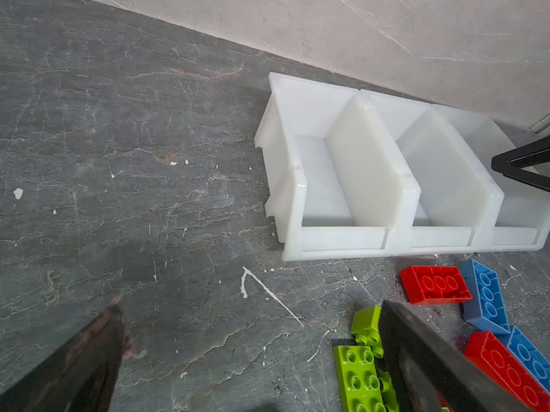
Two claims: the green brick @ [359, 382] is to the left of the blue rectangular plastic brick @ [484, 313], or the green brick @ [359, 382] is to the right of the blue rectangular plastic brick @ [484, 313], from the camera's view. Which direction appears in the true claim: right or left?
left
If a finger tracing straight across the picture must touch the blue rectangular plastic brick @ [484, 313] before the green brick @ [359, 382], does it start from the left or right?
right
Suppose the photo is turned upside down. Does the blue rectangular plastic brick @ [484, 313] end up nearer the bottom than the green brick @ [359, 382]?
yes
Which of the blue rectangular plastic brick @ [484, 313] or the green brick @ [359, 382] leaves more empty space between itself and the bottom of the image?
the blue rectangular plastic brick
